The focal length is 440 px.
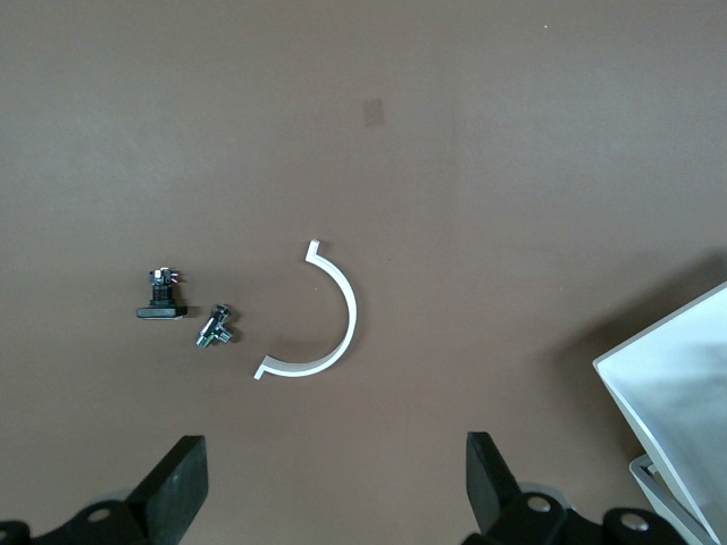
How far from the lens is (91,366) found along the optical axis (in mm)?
588

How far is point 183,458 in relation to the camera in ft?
0.43

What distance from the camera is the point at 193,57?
511 millimetres

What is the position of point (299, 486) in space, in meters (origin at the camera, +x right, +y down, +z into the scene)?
(-0.094, 0.292, 0.611)

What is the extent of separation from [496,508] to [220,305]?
0.50m

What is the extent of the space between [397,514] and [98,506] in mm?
590

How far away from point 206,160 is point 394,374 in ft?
1.17

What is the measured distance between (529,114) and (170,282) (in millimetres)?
479

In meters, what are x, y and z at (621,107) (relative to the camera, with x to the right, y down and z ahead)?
(0.294, -0.197, 0.504)

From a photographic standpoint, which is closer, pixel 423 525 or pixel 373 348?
pixel 373 348

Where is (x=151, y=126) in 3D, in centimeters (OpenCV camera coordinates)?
(-26.0, -18.2, 52.8)

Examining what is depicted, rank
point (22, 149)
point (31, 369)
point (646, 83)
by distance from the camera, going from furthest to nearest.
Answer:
point (31, 369) > point (22, 149) > point (646, 83)

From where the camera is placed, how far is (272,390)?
58.5cm

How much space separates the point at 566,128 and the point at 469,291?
221 mm

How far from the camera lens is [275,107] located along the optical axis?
1.701 ft

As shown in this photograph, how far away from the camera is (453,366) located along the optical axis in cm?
57.0

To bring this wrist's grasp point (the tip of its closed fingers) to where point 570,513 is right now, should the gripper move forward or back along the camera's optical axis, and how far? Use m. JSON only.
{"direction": "back", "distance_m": 0.060}

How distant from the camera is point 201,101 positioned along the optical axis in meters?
0.52

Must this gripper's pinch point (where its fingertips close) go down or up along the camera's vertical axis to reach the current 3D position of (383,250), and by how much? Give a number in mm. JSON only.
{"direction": "up", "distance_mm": 96}

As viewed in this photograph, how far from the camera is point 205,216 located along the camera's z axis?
54.5cm

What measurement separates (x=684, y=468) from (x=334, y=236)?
1.685 ft

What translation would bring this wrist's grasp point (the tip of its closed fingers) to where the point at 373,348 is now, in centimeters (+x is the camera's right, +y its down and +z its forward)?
(1.8, 2.9, 40.5)

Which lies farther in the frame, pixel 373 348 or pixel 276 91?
pixel 373 348

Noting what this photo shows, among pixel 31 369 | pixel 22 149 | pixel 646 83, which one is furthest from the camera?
pixel 31 369

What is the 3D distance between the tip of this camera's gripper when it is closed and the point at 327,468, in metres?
0.48

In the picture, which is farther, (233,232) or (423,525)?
(423,525)

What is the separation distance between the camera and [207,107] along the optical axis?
0.52 m
